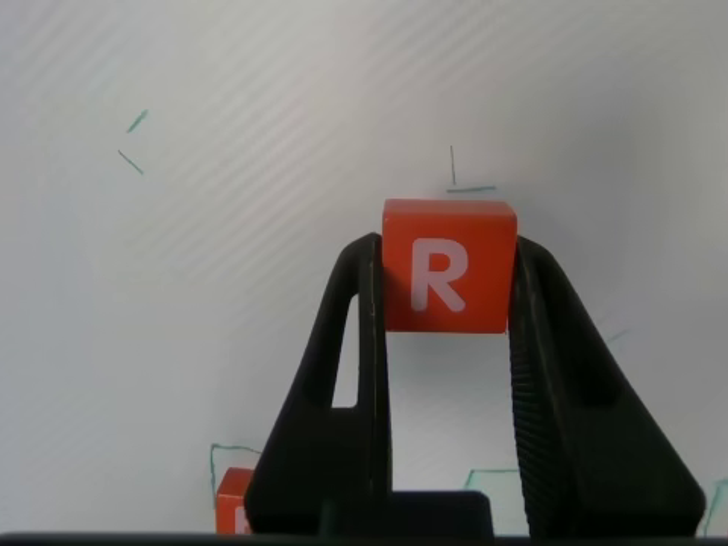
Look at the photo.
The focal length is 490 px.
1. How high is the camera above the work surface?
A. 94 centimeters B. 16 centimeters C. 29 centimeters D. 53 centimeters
B
